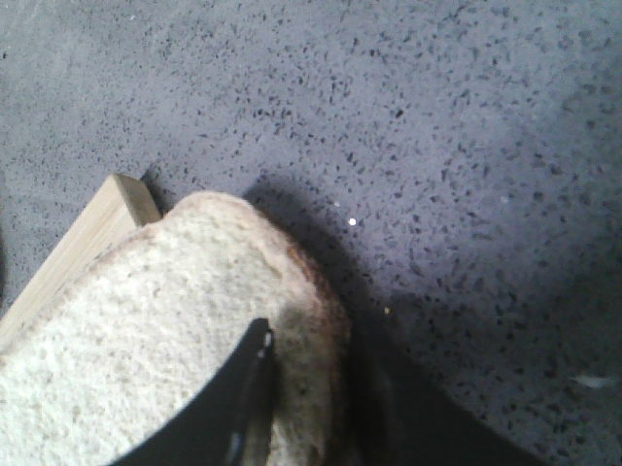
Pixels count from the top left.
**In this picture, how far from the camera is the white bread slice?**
13.9 cm.

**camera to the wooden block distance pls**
19.9 cm.

